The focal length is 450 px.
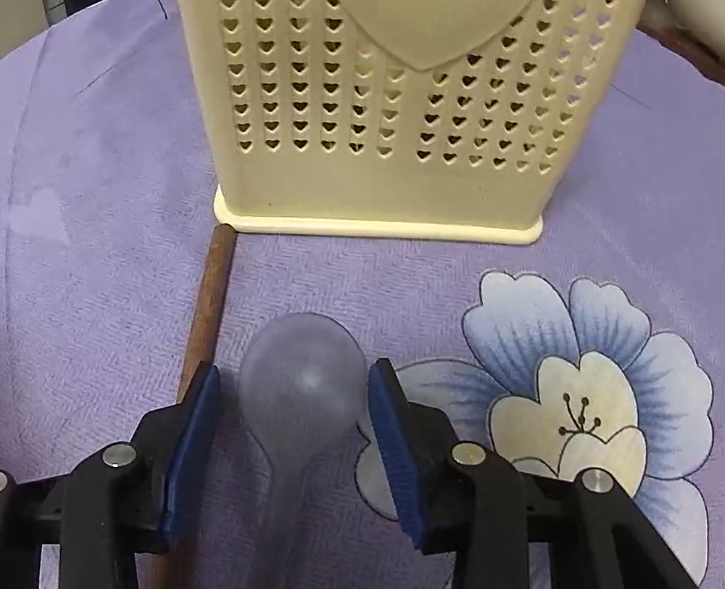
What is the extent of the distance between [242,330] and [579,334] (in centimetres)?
11.9

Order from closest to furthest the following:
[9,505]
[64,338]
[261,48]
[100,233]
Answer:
[9,505] < [261,48] < [64,338] < [100,233]

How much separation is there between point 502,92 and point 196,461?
126 millimetres

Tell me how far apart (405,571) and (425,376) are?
0.06 meters

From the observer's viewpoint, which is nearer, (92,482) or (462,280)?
(92,482)

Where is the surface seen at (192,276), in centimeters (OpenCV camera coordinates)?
(-5.9, -0.6, 14.7)

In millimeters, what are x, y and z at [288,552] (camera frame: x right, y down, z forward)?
(-17, 68, 102)

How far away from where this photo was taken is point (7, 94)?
0.21 m

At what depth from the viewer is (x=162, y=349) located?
0.427 feet

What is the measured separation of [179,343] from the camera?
13.2 centimetres

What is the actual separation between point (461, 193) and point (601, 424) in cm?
9.4

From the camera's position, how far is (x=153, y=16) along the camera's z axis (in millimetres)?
274

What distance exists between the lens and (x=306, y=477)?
11.5cm

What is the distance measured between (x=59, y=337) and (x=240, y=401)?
0.07m

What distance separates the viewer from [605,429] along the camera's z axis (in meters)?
0.13

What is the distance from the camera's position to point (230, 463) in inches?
4.48

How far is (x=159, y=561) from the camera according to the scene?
0.10 metres

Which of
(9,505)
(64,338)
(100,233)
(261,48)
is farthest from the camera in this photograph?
(100,233)

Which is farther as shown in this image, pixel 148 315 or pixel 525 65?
pixel 148 315

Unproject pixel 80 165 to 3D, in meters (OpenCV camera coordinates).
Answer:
(-0.133, -0.060, 0.174)

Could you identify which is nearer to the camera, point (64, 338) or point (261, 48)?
point (261, 48)

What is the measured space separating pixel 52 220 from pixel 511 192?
0.19 meters

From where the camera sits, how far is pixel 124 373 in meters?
0.12
